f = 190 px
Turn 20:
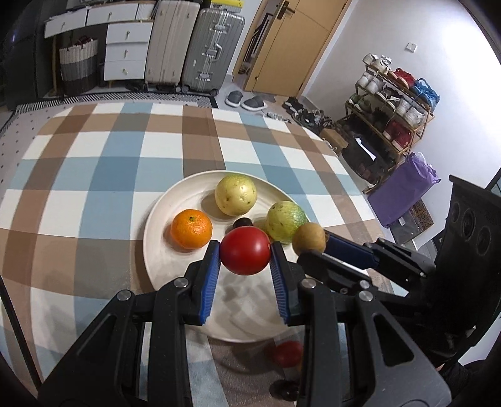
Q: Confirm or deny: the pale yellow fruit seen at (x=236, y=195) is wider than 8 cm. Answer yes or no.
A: no
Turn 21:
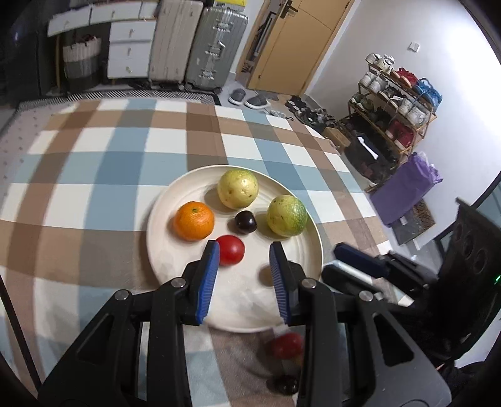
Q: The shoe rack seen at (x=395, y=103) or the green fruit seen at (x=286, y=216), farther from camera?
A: the shoe rack
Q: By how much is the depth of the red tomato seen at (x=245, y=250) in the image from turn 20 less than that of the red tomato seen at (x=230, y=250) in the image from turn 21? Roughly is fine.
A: 7 cm
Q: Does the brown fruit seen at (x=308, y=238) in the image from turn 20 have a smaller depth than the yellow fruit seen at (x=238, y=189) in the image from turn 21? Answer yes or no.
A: yes
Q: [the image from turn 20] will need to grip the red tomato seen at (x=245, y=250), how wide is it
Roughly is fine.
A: 3 cm
